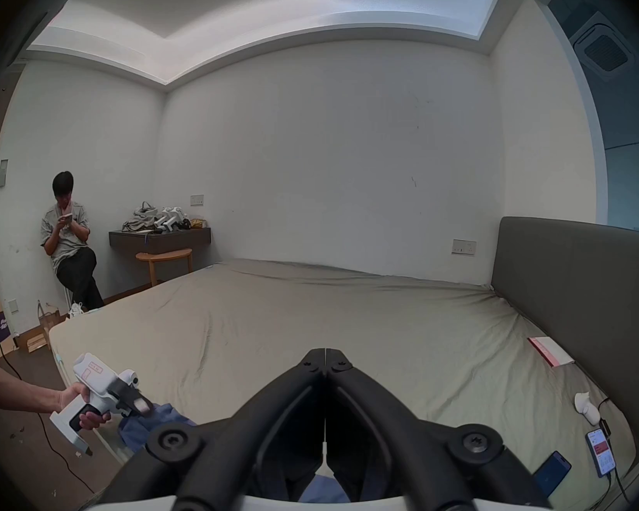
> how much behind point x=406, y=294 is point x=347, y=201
0.32 m
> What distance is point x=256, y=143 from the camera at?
1.53 m
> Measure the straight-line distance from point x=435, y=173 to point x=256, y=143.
1.32 m
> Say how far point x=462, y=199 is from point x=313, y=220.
1.03 m
